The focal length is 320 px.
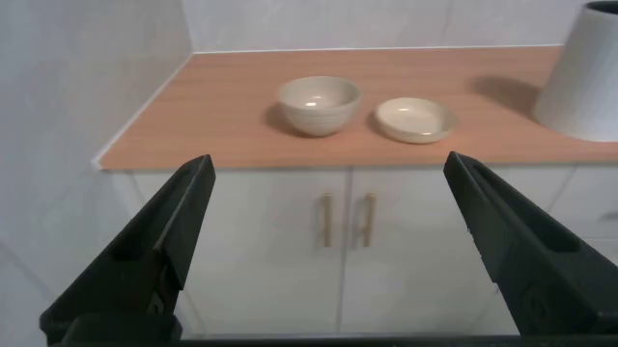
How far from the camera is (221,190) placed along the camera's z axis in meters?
0.526

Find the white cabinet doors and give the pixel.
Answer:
(270, 231)
